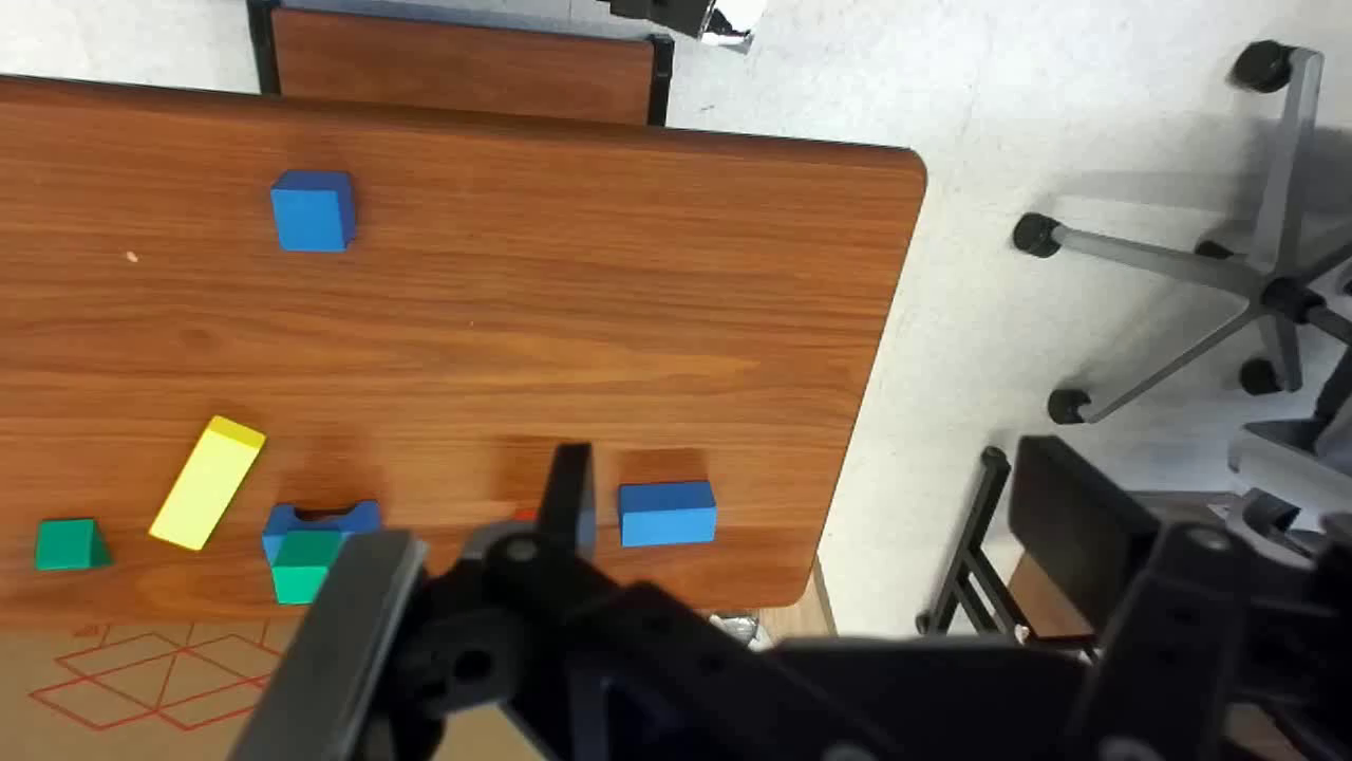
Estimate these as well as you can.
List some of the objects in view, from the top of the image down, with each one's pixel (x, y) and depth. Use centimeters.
blue cube: [314, 210], 34.9 cm
office chair: [1276, 293], 110.4 cm
yellow rectangular block: [226, 449], 42.9 cm
blue rectangular block: [651, 515], 47.7 cm
blue arch block: [363, 517], 47.3 cm
green block: [73, 543], 45.4 cm
brown cardboard box: [118, 692], 49.5 cm

